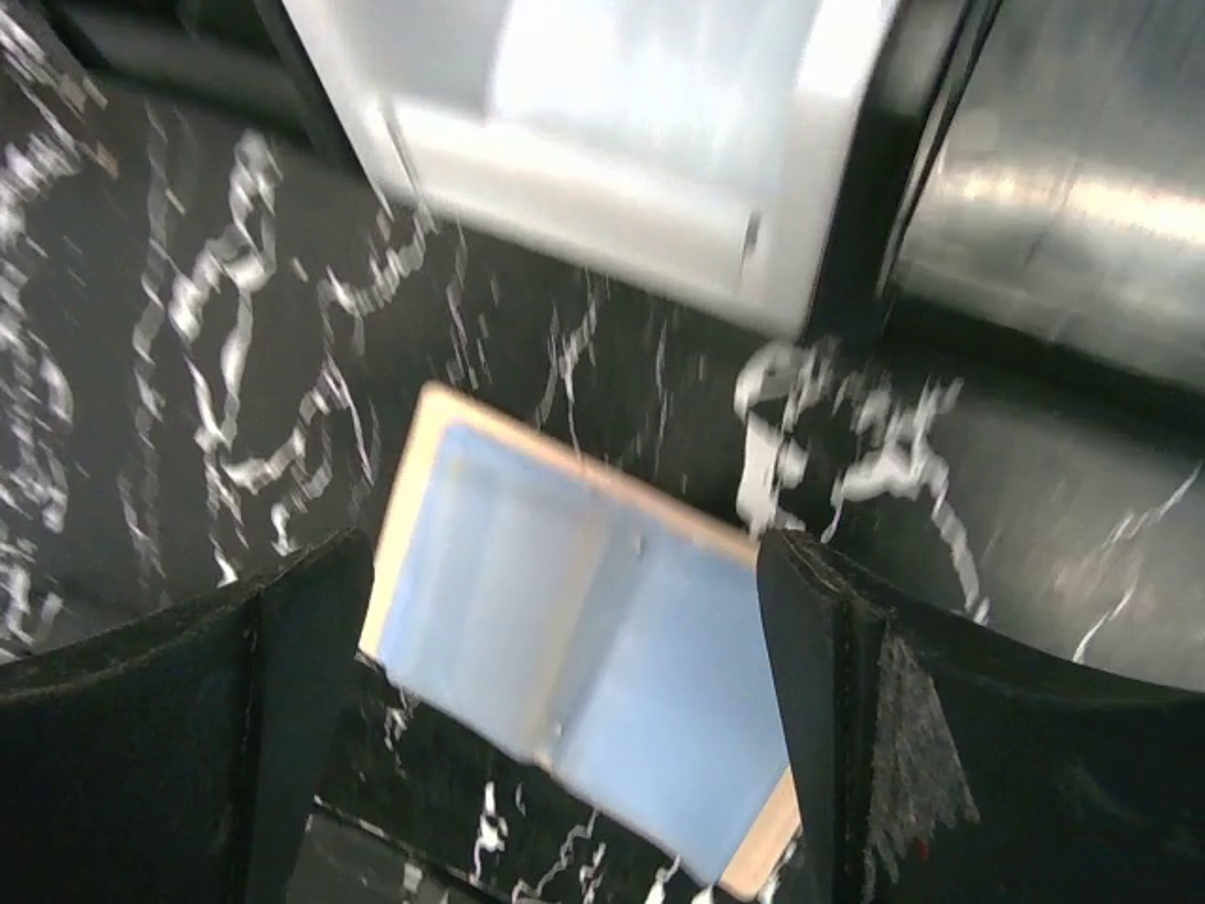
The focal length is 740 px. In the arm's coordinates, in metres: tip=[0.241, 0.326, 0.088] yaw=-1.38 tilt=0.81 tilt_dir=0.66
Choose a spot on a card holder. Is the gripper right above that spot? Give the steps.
Card holder: pixel (565, 641)
Going straight down, the gripper lands at: (675, 477)
Error right in the picture ≈ -0.033 m
Error up in the picture ≈ -0.054 m
Picture right, in the arm's axes = (cos(yaw), sin(yaw)) = (cos(-1.38), sin(-1.38)) = (0.190, -0.982)
Picture up, in the arm's axes = (-sin(yaw), cos(yaw)) = (0.982, 0.190)
Move = error right * picture right + error up * picture up = -0.033 * (0.190, -0.982) + (-0.054) * (0.982, 0.190) = (-0.059, 0.022) m
Target = tip + move = (0.241, 0.326) + (-0.059, 0.022) = (0.182, 0.348) m
Distance to move = sqrt((-0.059)^2 + 0.022^2) = 0.063 m
Lined up (within 0.02 m)? 0.063 >= 0.02, so no
